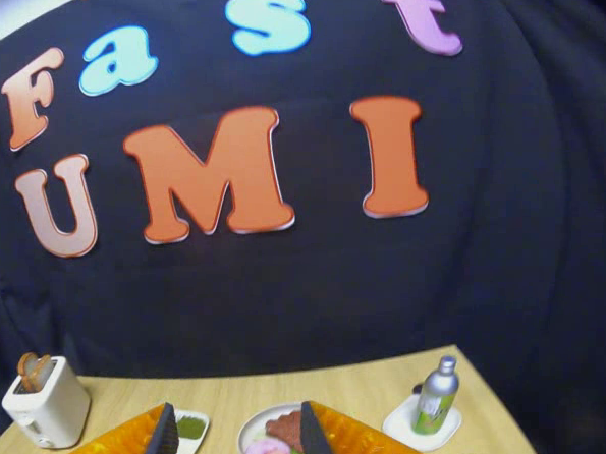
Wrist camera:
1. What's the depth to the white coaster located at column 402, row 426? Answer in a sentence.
The white coaster located at column 402, row 426 is at a depth of 502 millimeters.
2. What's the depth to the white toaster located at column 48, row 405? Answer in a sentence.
The white toaster located at column 48, row 405 is at a depth of 401 millimeters.
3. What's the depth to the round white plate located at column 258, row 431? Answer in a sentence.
The round white plate located at column 258, row 431 is at a depth of 515 millimeters.
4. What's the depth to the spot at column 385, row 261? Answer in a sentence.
The spot at column 385, row 261 is at a depth of 769 millimeters.
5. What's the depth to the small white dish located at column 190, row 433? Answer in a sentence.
The small white dish located at column 190, row 433 is at a depth of 504 millimeters.
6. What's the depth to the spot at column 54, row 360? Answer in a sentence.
The spot at column 54, row 360 is at a depth of 542 millimeters.
